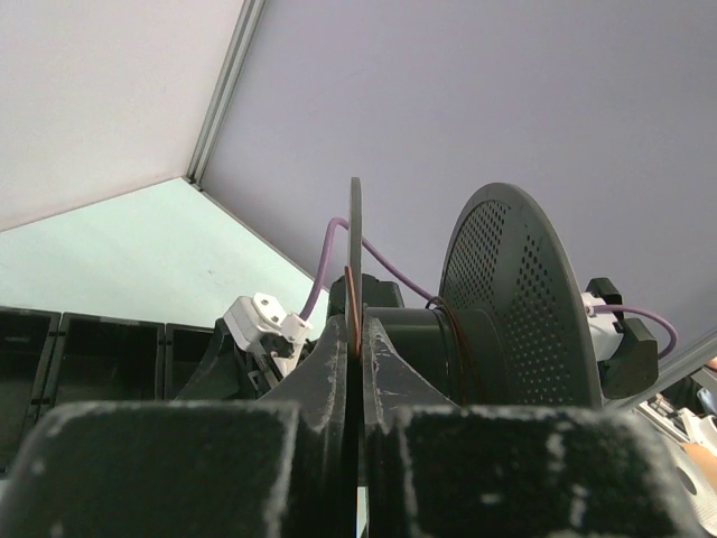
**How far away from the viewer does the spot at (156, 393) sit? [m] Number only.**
0.529

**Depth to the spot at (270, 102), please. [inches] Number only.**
35.6

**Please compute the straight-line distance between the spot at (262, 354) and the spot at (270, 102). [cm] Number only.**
68.9

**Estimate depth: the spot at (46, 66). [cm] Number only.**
57.4

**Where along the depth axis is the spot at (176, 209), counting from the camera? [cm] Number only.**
90.3

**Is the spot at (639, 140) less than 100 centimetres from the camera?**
Yep.

